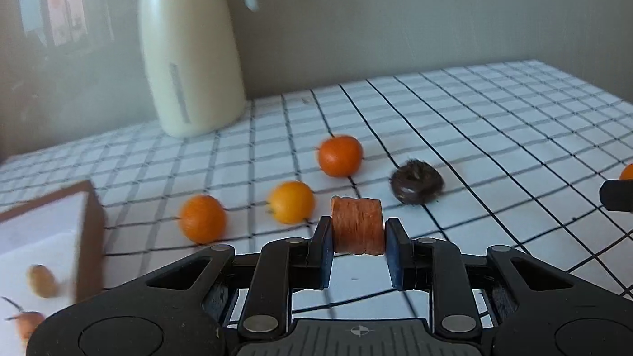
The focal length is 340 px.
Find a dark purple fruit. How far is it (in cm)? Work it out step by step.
Position in the image: (416, 182)
Opposite edges: (394, 196), (436, 170)
Size in pixels = √((436 - 394)² + (196 - 170)²) = 49 px
Actual size ≈ 4.1 cm
Distance = focal length × actual size / size in pixels = 340 × 4.1 / 49 = 28.4 cm
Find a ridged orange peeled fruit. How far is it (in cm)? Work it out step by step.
Position in the image: (358, 225)
Opposite edges: (357, 198), (358, 254)
Size in pixels = √((358 - 357)² + (254 - 198)²) = 56 px
Actual size ≈ 2.5 cm
Distance = focal length × actual size / size in pixels = 340 × 2.5 / 56 = 15.2 cm
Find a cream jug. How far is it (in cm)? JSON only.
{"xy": [191, 36], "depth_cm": 36.4}
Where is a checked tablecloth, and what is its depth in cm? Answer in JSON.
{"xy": [519, 140], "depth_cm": 36.3}
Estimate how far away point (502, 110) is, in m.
0.436
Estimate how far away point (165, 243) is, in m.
0.248
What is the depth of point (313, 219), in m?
0.273
